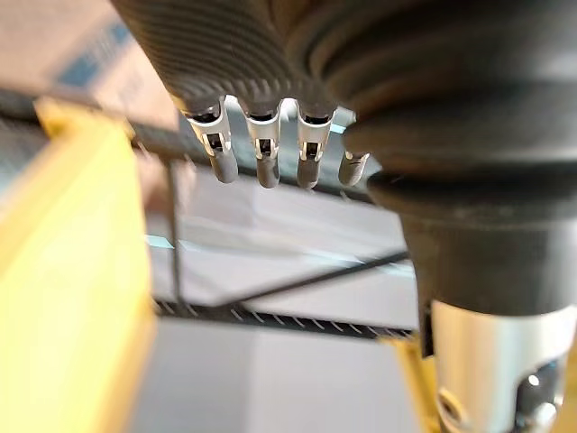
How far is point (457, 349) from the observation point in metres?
0.060

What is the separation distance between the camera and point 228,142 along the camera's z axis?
148mm

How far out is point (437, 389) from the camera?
0.225 ft

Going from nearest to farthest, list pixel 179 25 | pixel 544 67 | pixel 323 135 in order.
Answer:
pixel 544 67 → pixel 179 25 → pixel 323 135

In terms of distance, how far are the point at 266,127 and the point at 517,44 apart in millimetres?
116

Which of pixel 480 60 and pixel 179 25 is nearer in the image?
pixel 480 60

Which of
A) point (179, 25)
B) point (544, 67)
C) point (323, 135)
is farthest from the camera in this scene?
point (323, 135)

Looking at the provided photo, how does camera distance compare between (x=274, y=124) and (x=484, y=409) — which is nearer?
(x=484, y=409)

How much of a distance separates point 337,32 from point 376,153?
26 millimetres

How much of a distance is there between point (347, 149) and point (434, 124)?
30 mm

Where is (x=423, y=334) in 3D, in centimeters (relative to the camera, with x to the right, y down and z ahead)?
(3.4, 2.9, 7.2)

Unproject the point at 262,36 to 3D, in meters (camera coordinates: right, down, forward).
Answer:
(-0.008, -0.044, 0.064)

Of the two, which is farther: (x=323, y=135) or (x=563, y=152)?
(x=323, y=135)

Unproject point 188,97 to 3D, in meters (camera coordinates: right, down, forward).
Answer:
(-0.036, -0.043, 0.093)

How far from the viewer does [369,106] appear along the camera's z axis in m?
0.060

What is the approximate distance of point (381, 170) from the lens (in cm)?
6.9

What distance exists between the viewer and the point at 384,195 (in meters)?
0.067

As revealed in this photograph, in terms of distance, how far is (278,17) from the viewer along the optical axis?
54 millimetres

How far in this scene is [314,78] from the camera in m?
0.067

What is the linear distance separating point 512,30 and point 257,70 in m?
0.059

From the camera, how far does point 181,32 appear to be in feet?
0.218

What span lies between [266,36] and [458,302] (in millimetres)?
73
